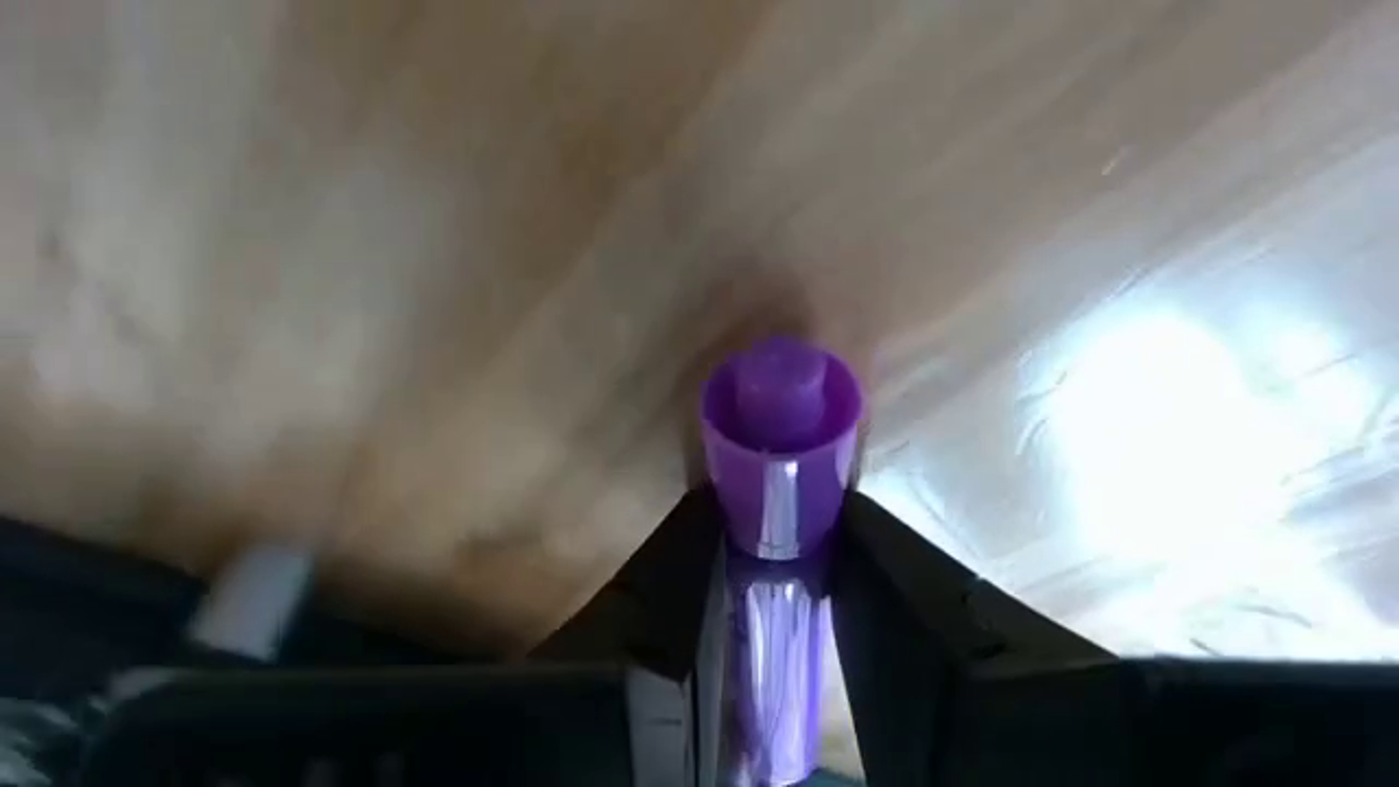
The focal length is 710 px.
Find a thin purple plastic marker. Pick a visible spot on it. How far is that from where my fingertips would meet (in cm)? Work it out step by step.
Where the fingertips would meet: pixel (780, 516), depth: about 10.9 cm
Thin purple plastic marker: pixel (783, 390), depth: about 8.2 cm
Ahead = object depth - fingertip depth = 8.2 - 10.9 = -2.7 cm
Right of the fingertips: about -0.2 cm
Down from the fingertips: about -1.9 cm
Straight-line distance = sqrt(ahead^2 + right^2 + down^2) = sqrt((-2.7)^2 + (-0.2)^2 + (-1.9)^2) = 3.3 cm
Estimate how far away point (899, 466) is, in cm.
9.8
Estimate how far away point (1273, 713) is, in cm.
3.5
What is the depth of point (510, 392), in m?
0.089
